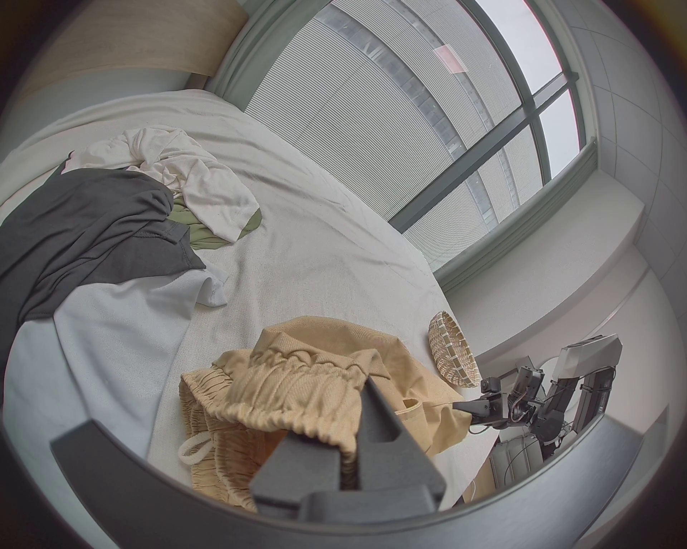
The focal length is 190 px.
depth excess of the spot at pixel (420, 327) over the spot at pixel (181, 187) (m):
0.364
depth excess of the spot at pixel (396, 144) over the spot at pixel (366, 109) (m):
0.176
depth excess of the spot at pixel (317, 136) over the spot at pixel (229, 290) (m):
0.738
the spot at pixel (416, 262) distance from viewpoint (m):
1.163
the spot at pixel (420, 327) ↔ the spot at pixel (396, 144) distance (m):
1.156
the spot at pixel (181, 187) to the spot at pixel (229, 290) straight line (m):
0.182
